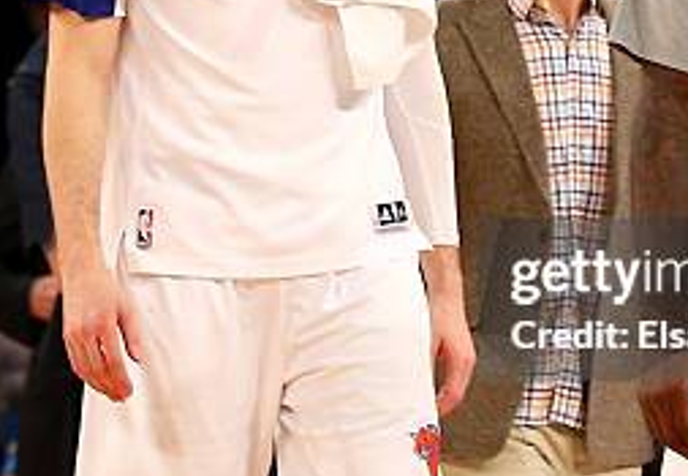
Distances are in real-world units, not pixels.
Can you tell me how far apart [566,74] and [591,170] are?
202 millimetres

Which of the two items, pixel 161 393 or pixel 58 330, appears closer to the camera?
pixel 161 393

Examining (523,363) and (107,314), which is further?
(523,363)

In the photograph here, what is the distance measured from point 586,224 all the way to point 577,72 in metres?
0.32

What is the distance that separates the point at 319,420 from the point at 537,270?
266 centimetres

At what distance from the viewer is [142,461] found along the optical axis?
953 cm

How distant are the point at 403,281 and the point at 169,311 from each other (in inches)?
15.0

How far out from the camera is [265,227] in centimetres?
948

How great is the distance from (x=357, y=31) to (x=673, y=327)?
0.81 meters

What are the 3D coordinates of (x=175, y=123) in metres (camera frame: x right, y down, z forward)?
(-0.27, -0.18, 9.65)

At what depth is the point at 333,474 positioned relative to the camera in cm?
937

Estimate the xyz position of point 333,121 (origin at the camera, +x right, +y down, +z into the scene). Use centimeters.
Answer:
(-2, -19, 966)

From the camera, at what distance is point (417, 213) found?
397 inches

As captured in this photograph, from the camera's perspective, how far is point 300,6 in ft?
31.6

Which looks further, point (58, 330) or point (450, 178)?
point (58, 330)

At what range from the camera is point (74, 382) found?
43.3 ft

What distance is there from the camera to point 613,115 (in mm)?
12210

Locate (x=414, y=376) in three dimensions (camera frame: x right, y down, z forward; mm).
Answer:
(111, 218, 9507)

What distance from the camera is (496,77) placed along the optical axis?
12.1 meters

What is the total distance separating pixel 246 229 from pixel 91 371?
33 centimetres

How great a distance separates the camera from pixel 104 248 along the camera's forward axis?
9.70 m
